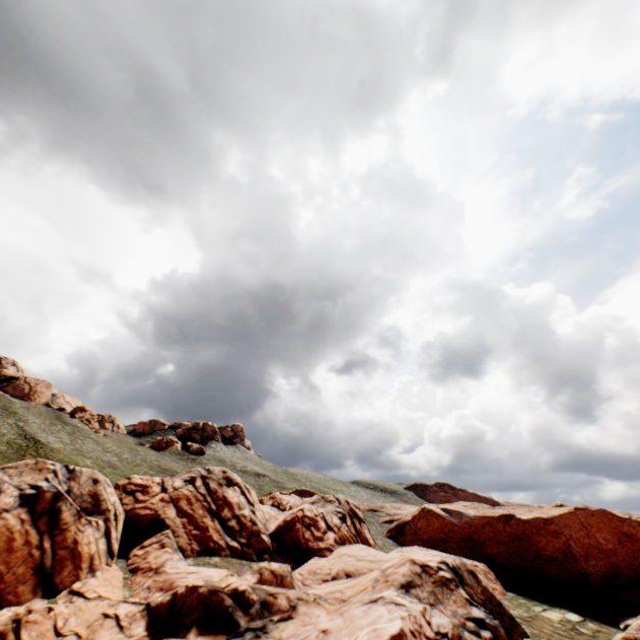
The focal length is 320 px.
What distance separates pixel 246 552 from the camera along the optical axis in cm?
3065

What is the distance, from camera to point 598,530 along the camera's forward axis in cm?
4255

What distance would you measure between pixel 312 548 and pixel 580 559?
115 feet

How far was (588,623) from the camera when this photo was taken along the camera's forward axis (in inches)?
1231

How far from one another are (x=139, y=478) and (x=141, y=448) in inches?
1614

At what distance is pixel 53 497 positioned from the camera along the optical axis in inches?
842

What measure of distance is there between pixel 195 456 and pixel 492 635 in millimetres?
69048

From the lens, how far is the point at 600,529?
140 ft

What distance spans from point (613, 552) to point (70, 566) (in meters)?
59.2

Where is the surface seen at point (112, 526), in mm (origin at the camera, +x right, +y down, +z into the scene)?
(-15848, 15780, 24647)

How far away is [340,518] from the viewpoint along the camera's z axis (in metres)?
38.2

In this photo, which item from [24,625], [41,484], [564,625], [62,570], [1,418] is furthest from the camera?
[1,418]

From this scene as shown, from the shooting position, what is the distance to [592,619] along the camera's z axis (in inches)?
1272

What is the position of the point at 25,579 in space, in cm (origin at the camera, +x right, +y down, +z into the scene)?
(-1668, 1473, 1831)

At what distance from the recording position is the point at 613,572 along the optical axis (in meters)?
41.5

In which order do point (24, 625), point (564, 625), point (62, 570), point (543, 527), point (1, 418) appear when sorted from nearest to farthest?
point (24, 625) → point (62, 570) → point (564, 625) → point (543, 527) → point (1, 418)

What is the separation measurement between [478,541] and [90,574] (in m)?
45.5

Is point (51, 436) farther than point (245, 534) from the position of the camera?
Yes

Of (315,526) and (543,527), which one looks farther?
(543,527)

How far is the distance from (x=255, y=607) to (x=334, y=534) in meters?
19.0

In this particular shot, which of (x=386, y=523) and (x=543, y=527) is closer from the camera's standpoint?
(x=543, y=527)

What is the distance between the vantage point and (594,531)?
42.5 meters

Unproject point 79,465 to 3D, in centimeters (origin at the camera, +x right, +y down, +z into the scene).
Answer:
(-3289, 1987, 4422)
